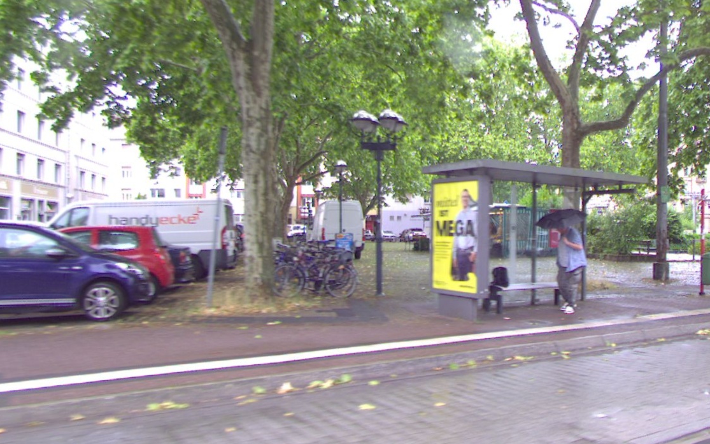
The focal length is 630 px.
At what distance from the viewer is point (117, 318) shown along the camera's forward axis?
10.1m

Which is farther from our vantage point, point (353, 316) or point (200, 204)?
point (200, 204)

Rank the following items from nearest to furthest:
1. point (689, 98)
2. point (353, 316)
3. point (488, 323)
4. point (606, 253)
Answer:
point (488, 323) → point (353, 316) → point (689, 98) → point (606, 253)

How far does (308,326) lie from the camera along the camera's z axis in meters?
9.12

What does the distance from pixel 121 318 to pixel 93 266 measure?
0.86 metres

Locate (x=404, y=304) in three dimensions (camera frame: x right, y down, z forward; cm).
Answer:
(96, 152, 1195)

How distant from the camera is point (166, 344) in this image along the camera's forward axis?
7819 mm

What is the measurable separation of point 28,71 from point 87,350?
88.0 ft

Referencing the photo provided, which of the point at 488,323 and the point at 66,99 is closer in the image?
the point at 488,323

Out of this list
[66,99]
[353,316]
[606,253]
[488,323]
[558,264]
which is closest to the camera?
[488,323]

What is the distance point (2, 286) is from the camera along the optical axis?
9.57 m

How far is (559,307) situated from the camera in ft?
37.7

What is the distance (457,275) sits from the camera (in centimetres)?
1012

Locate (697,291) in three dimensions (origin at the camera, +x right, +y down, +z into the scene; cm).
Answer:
(817, 160, 1414)

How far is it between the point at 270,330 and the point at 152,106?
89.9 feet

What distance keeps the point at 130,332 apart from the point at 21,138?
1857 inches

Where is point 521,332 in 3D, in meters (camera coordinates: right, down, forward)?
(2.39, 1.51, 8.77)

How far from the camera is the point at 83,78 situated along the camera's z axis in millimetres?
29194

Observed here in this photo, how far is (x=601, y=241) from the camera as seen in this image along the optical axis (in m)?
27.9

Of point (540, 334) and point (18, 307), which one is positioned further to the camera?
point (18, 307)

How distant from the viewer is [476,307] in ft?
32.1

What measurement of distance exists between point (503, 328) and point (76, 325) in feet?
19.9

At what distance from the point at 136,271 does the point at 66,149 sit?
56022 millimetres
